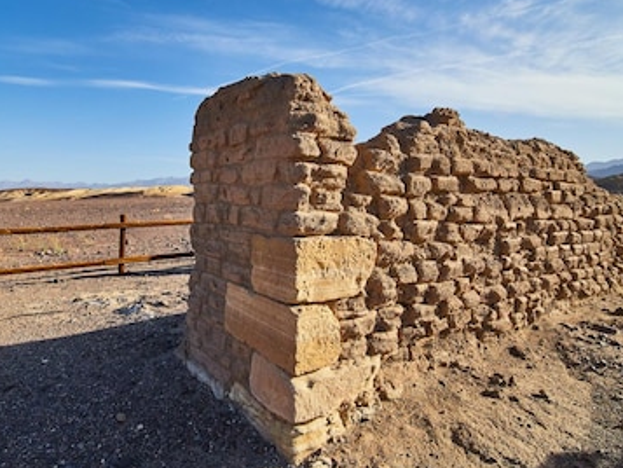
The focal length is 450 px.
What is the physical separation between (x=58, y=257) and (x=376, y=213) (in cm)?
988

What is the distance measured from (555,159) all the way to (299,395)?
4.72 metres

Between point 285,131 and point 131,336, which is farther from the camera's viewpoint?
point 131,336

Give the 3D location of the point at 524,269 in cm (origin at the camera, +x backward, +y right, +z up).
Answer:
(-542, 232, -37)

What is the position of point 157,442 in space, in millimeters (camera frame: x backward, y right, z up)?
(-3499, -1189, -1584)

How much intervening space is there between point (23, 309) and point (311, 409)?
5.22 metres

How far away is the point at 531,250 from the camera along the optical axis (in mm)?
5568

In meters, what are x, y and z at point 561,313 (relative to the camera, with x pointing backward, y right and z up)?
(-6.04, 2.99, -0.93)

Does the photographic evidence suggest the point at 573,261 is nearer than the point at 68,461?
No

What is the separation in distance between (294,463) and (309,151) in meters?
2.17

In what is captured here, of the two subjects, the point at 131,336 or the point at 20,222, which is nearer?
the point at 131,336

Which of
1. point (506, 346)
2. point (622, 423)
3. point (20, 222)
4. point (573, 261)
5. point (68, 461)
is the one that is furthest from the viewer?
point (20, 222)

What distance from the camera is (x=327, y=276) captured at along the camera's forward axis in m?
3.41

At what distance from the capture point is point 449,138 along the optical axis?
454 centimetres

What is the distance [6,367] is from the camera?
14.7 ft

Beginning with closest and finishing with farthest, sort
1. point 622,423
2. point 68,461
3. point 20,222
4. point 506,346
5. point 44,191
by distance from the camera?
point 68,461
point 622,423
point 506,346
point 20,222
point 44,191

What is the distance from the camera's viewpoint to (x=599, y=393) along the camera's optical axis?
14.8 ft

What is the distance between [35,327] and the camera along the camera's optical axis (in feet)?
18.5

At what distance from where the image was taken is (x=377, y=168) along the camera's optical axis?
3.81 metres

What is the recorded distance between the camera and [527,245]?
5.50m

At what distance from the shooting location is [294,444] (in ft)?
10.7

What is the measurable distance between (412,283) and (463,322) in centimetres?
86

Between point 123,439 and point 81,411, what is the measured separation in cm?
60
